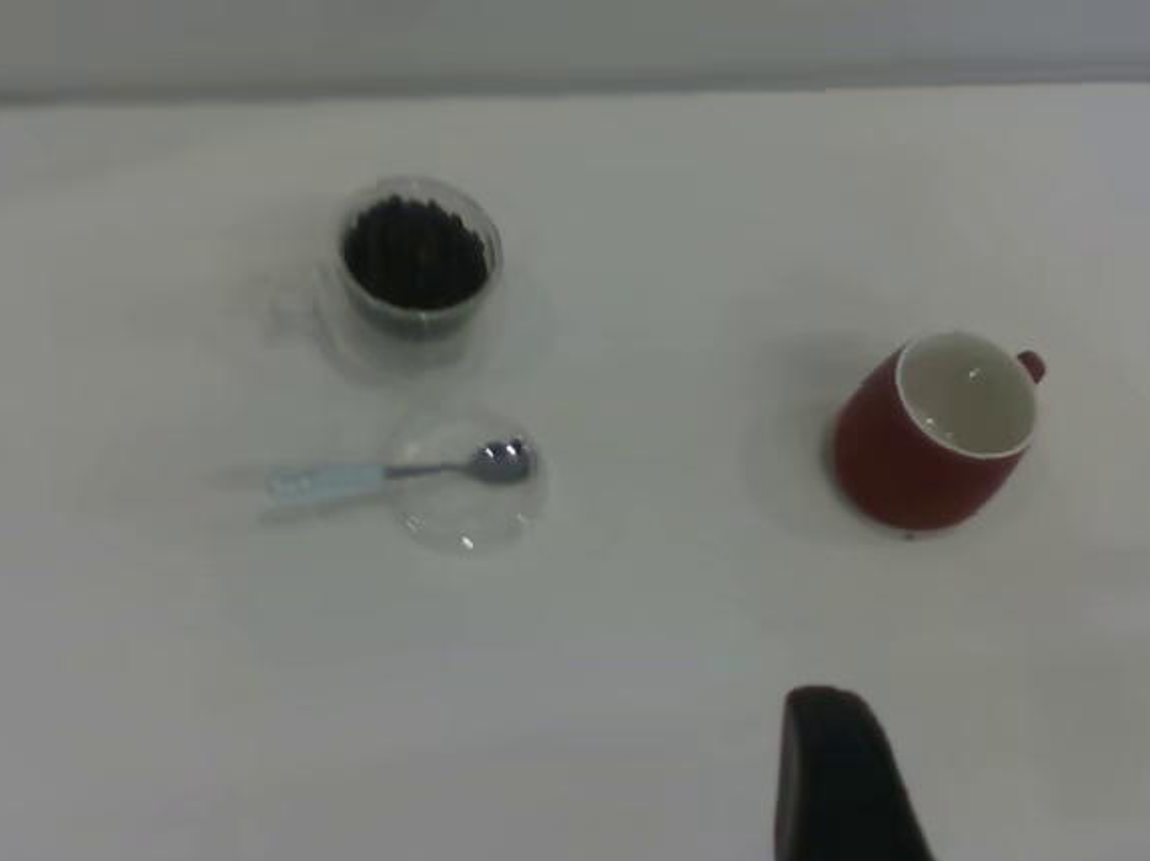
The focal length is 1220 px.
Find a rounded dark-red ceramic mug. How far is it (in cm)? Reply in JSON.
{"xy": [936, 429], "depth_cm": 62.5}
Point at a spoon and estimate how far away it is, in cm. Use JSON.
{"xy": [503, 461], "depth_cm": 65.3}
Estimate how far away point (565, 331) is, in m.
0.698
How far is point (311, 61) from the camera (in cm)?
72.3
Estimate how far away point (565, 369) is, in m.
0.686
